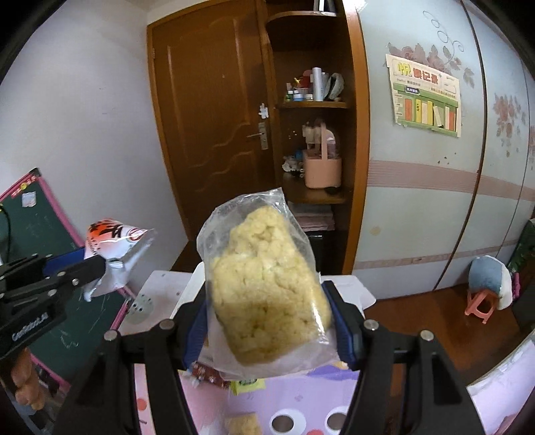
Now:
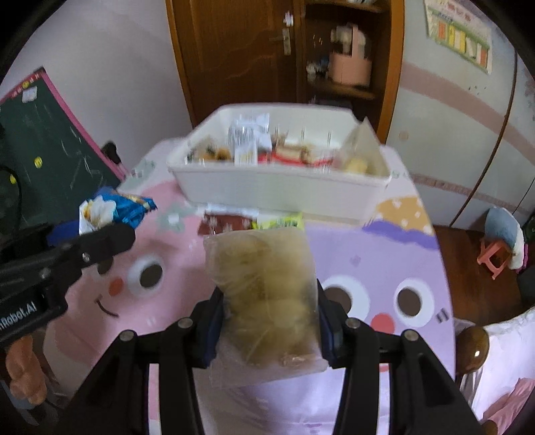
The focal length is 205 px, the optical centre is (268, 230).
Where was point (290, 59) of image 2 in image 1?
[267, 154]
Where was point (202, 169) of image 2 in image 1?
hidden
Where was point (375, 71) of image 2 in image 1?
[344, 171]
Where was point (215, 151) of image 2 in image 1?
hidden
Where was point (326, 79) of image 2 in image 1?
[301, 179]
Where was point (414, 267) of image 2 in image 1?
[345, 397]
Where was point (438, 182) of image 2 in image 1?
[415, 259]
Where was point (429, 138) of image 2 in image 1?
[401, 225]
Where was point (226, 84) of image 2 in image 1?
[210, 182]
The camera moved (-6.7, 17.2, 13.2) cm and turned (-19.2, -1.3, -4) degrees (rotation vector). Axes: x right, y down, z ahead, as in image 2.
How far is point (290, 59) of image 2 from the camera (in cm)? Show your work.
Match in image 1: (267, 154)
Lens distortion: too large to triangulate
Estimated depth: about 98.2 cm
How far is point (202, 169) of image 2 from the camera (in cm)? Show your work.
Match in image 1: hidden, so can't triangulate
Estimated depth: about 25.1 cm
